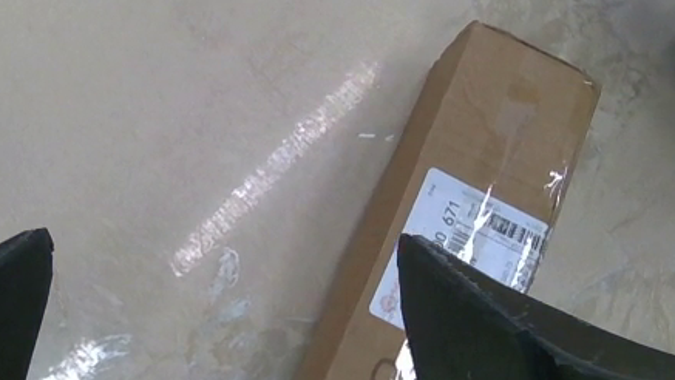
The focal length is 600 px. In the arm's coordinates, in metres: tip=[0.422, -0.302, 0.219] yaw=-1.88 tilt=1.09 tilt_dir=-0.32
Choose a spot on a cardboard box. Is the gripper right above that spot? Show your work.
Cardboard box: pixel (478, 173)
Spot straight below the gripper: (229, 277)
Offset right in the image: about 0.119 m
Offset up in the image: about 0.047 m
Image right, in the arm's axes = (cos(yaw), sin(yaw)) = (cos(-1.88), sin(-1.88)) = (-0.304, -0.953)
Image up, in the arm's axes = (-sin(yaw), cos(yaw)) = (0.953, -0.304)
Move = offset right * image right + offset up * image up = 0.119 * (-0.304, -0.953) + 0.047 * (0.953, -0.304) = (0.009, -0.128) m
New position = tip + move = (0.422, -0.302) + (0.009, -0.128) = (0.431, -0.430) m
Distance to move = sqrt(0.009^2 + (-0.128)^2) = 0.128 m
Lined up (within 0.02 m)? 0.128 >= 0.02, so no
